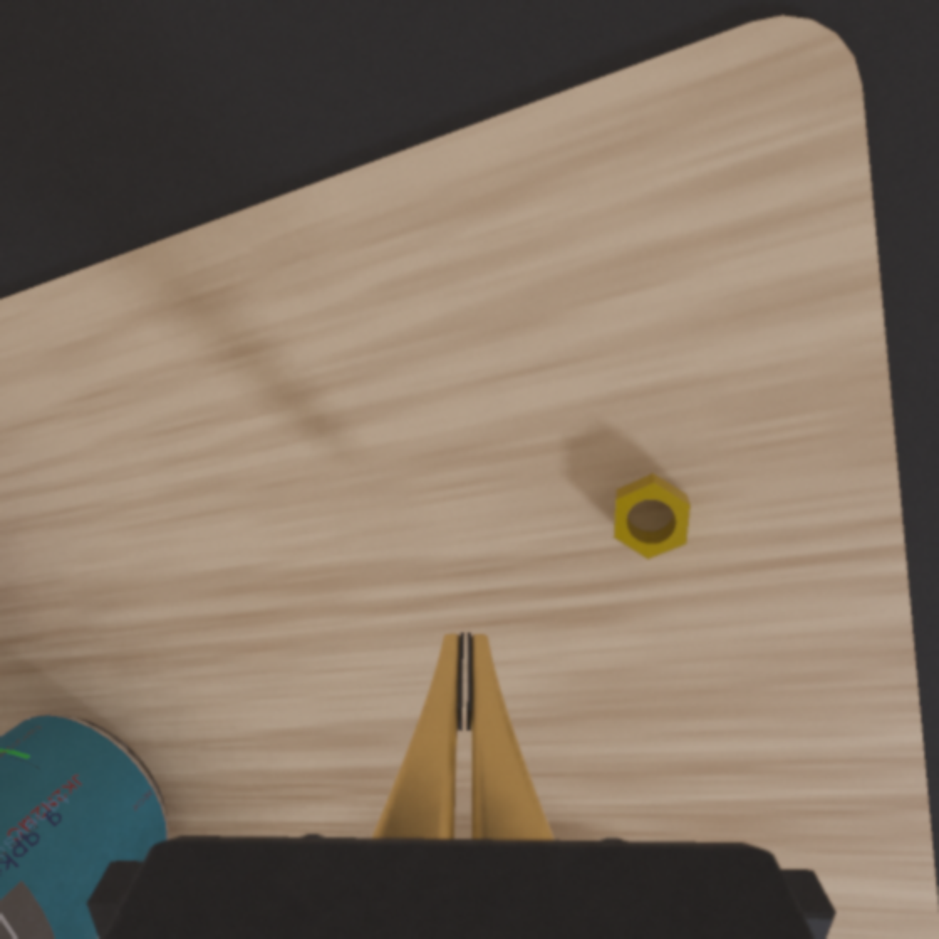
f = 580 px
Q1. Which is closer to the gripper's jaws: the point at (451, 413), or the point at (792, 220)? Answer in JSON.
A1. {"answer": "point at (451, 413)"}

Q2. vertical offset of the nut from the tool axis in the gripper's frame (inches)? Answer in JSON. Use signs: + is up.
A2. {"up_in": 0.7}

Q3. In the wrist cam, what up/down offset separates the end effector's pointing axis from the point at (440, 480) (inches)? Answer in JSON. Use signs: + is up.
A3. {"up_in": 1.0}

